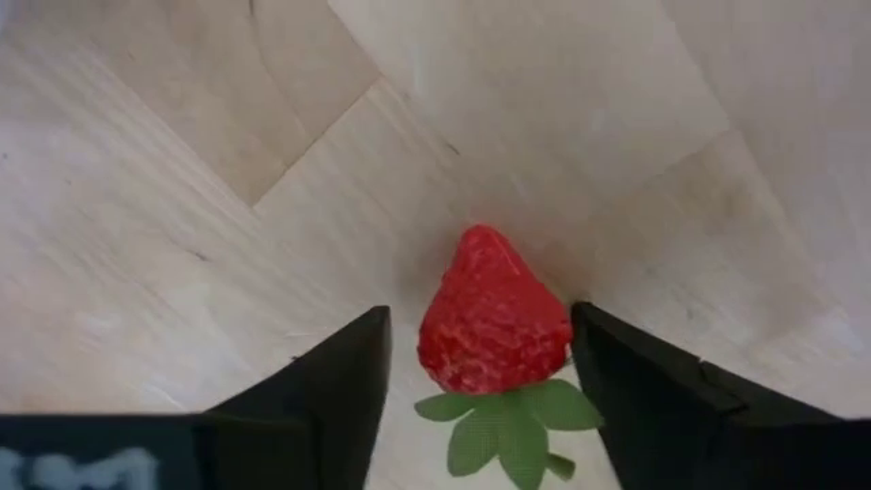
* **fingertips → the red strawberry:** 20 mm
